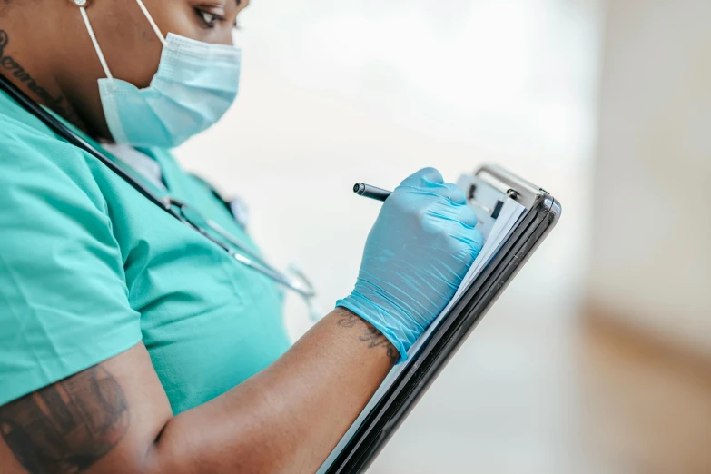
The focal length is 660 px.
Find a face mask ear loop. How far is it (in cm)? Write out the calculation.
Pixel: (95, 43)
Endpoints: (81, 7), (110, 78)
Size in the image = √((110 - 81)² + (78 - 7)²) = 77 px
Real size ≈ 7.4 cm
Depth = focal length · real size / size in the image = 660 · 7.4 / 77 = 63.4 cm
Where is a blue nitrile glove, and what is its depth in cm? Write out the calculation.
Pixel: (414, 257)
Endpoints: (385, 335), (441, 175)
Size in the image = √((441 - 385)² + (335 - 175)²) = 170 px
Real size ≈ 14.5 cm
Depth = focal length · real size / size in the image = 660 · 14.5 / 170 = 56.3 cm
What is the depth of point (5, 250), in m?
0.46
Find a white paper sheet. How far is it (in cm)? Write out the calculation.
Pixel: (469, 277)
Endpoints: (320, 473), (518, 203)
Size in the image = √((518 - 320)² + (473 - 203)²) = 335 px
Real size ≈ 27.1 cm
Depth = focal length · real size / size in the image = 660 · 27.1 / 335 = 53.4 cm
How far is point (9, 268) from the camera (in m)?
0.46
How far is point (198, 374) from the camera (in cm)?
59.9
